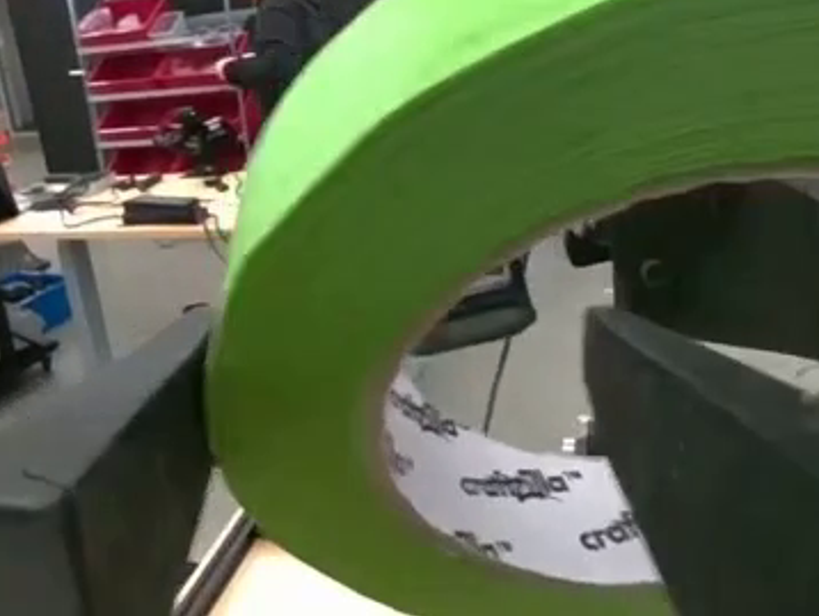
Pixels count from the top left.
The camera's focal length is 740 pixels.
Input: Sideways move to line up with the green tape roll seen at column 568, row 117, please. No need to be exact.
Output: 1 cm right.
